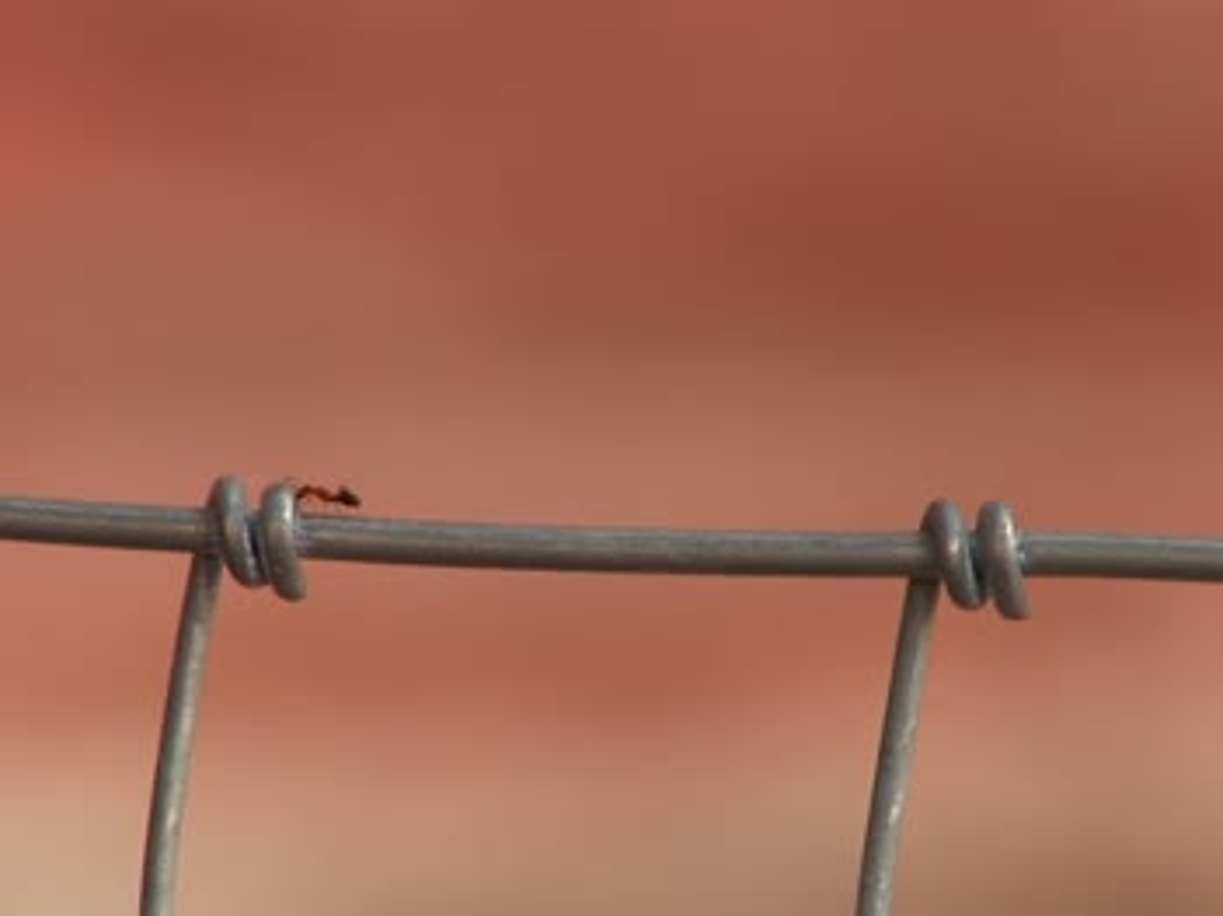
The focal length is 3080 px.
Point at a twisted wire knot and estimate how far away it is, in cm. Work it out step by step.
Pixel: (980, 559)
Endpoints: (939, 499), (1026, 618)
Apparent size = sqrt((1026 - 939)**2 + (618 - 499)**2) = 147 px
Physical size ~ 1.0 cm
Depth = focal length * physical size / apparent size = 3080 * 1.0 / 147 = 21.0 cm
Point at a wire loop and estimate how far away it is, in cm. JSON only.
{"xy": [283, 541], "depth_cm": 21.2}
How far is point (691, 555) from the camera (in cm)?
21.0
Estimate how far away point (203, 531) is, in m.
0.213
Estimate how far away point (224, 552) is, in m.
0.213
